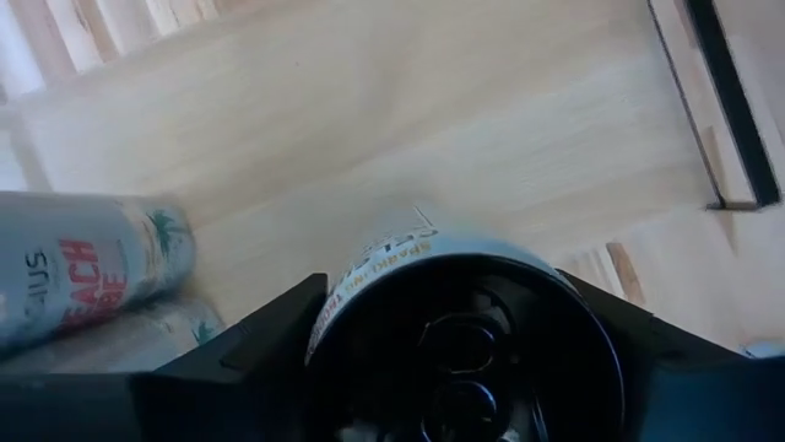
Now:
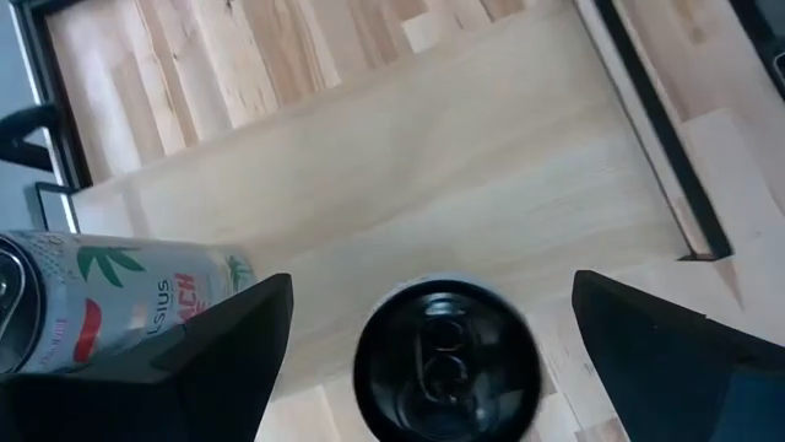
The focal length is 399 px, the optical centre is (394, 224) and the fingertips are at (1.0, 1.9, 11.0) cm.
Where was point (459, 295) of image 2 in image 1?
[486, 277]
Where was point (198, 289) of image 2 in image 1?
[101, 258]
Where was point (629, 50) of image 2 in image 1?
out of view
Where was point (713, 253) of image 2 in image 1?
[756, 201]
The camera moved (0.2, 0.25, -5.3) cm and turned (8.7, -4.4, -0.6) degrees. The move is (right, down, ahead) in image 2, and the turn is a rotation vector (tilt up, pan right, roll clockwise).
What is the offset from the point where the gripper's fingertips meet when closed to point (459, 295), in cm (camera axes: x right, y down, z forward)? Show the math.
Match in image 1: (486, 277)
Lens distortion: small
Corrected for the turn = (486, 277) rotated by (-8.7, 4.4, 0.6) degrees = (522, 344)
Parallax in x = 522 - 459 = 63 px
Pixels from centre = 522 - 394 = 128 px
Depth = (focal length * move right - pixels from centre * move ahead) / parallax = (399 * 0.2 - 128 * (-5.3)) / 63 = (79.8 - (-678.4)) / 63 = 758.2 / 63 = 12.0 cm
Right of the camera = (x - centre x) * depth / focal length = (459 - 394) * 12.0 / 399 = 2.0 cm
Down from the camera = (y - centre y) * depth / focal length = (295 - 224) * 12.0 / 399 = 2.1 cm
From the fingertips = (right, down, depth) - fingertips = (2.0, 2.1, 12.0) - (1.0, 1.9, 11.0) = (1.0, 0.2, 1.0) cm
Would closing now pinch that exact spot? maybe
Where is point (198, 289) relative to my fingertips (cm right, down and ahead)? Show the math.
Match in image 1: (101, 258)
Lens distortion: small
Corrected for the turn = (101, 258) rotated by (-8.7, 4.4, 0.6) degrees = (139, 314)
Parallax in x = 139 - 198 = -59 px
Pixels from centre = 139 - 394 = -255 px
Depth = (focal length * move right - pixels from centre * move ahead) / parallax = (399 * 0.2 - (-255) * (-5.3)) / (-59) = (79.8 - 1351.5) / (-59) = -1271.7 / (-59) = 21.6 cm
Right of the camera = (x - centre x) * depth / focal length = (198 - 394) * 21.6 / 399 = -10.6 cm
Down from the camera = (y - centre y) * depth / focal length = (289 - 224) * 21.6 / 399 = 3.5 cm
From the fingertips = (right, down, depth) - fingertips = (-10.6, 3.5, 21.6) - (1.0, 1.9, 11.0) = (-11.6, 1.6, 10.6) cm
Would closing now pinch that exact spot? no
